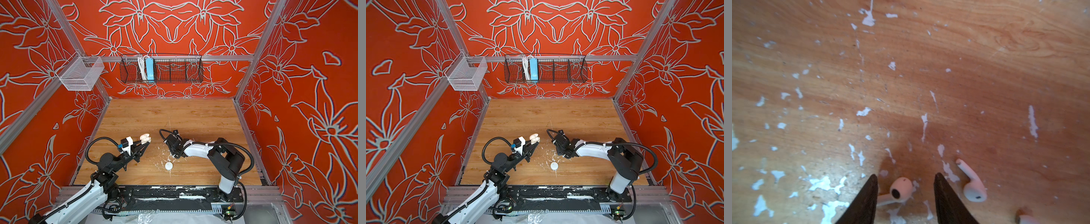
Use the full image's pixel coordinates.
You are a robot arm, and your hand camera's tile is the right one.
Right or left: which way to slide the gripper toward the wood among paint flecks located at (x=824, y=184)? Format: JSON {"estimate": "left"}
